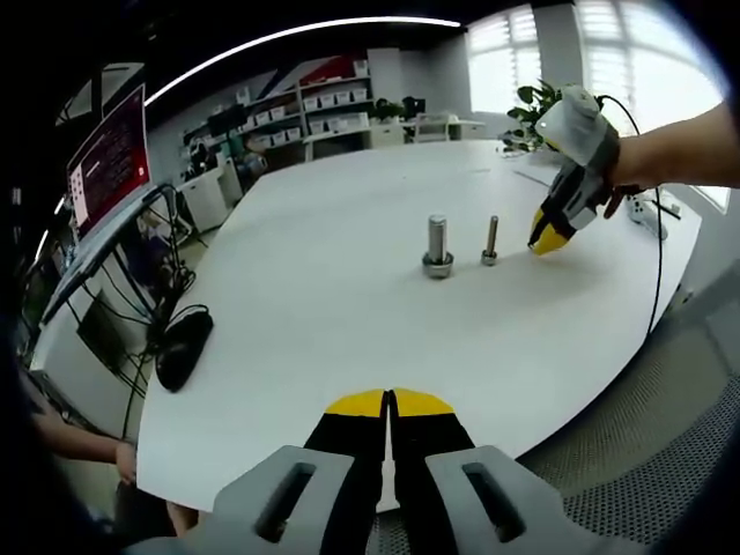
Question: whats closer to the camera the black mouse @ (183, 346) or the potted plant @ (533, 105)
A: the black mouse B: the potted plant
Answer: A

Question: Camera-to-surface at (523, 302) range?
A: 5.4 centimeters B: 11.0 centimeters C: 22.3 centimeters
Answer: C

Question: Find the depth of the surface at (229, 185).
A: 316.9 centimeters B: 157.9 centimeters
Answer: A

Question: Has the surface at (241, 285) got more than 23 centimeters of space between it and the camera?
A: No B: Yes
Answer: B

